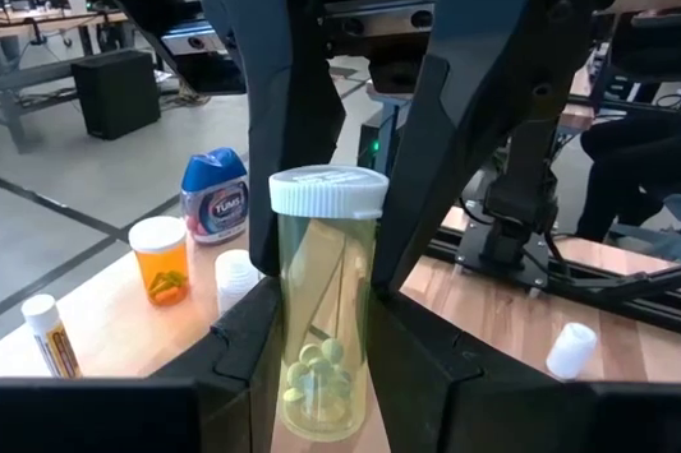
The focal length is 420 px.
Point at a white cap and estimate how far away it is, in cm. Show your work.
Location: (316, 192)
Endpoints: (269, 189), (384, 193)
Apparent span = sqrt((384 - 269)**2 + (193 - 189)**2) = 115 px
Real span ~ 2.6 cm
Distance from the camera = focal length * real span / apparent span = 420 * 2.6 / 115 = 9.5 cm
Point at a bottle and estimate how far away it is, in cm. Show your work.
Location: (216, 180)
Endpoints: (215, 149), (215, 243)
Apparent span = 243 - 149 = 94 px
Real span ~ 9.5 cm
Distance from the camera = focal length * real span / apparent span = 420 * 9.5 / 94 = 42.4 cm
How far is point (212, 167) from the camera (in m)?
0.397
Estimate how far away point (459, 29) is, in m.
0.093
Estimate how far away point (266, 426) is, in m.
0.073
